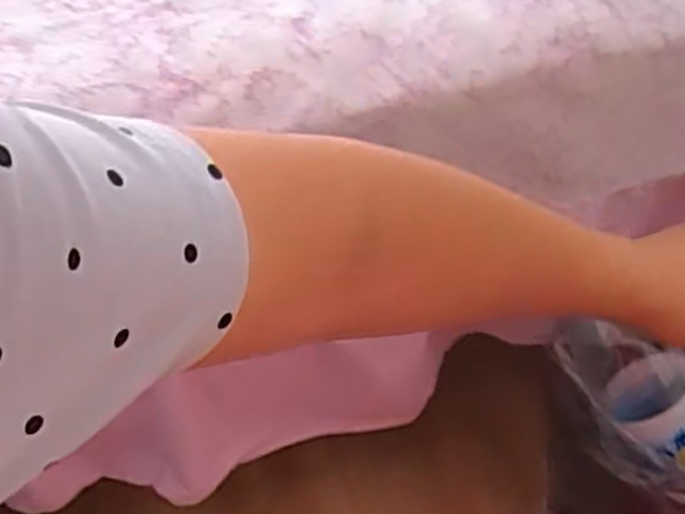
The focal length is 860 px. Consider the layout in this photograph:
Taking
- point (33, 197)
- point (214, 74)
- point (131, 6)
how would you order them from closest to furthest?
point (33, 197) < point (214, 74) < point (131, 6)

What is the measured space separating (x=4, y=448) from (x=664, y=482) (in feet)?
1.408

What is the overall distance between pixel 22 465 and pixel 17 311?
49mm

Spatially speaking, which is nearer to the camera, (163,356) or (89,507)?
(163,356)

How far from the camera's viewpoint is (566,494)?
1.899ft

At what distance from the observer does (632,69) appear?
47.5 centimetres

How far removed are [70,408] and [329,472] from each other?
523 mm

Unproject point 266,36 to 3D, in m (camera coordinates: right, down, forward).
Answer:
(-0.040, -0.118, 0.465)

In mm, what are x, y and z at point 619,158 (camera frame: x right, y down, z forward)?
(168, -60, 520)

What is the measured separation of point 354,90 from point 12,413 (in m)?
0.284

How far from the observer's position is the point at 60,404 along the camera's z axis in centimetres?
22.5

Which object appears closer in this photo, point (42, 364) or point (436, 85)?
point (42, 364)

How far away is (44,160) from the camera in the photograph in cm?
21.2

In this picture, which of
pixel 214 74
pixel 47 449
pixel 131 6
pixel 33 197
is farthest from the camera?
pixel 131 6

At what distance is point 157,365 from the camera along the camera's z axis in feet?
0.797

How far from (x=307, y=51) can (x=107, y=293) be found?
0.267 meters

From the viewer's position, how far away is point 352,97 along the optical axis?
0.452m

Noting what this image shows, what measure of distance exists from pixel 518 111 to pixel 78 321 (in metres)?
0.319

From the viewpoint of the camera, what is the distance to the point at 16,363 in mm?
208

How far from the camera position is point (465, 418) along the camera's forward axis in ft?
2.359

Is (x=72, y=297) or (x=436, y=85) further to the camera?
(x=436, y=85)

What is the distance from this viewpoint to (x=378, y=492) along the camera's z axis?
716 mm

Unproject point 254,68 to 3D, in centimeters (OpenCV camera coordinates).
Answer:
(-4.6, -9.8, 45.2)
